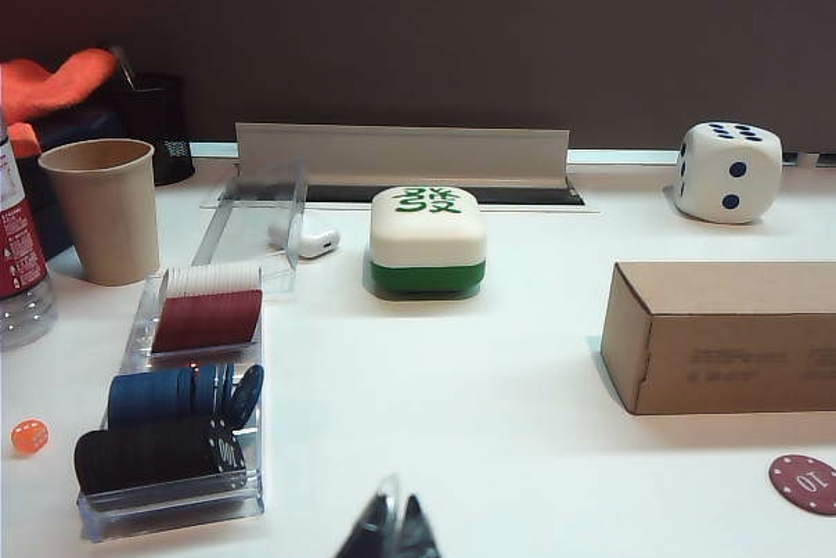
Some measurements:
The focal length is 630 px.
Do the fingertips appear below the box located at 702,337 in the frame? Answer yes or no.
Yes.
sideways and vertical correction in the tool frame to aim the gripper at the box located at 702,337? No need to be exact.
The in-plane displacement from the gripper axis to the box located at 702,337 amounts to 142 millimetres to the right and 120 millimetres down.
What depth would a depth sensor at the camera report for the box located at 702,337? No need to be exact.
Maybe 344 millimetres.
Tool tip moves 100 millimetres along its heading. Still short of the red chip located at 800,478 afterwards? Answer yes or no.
yes
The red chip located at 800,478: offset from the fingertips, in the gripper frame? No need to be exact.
Move 185 millimetres to the right, 172 millimetres down and 169 millimetres forward.
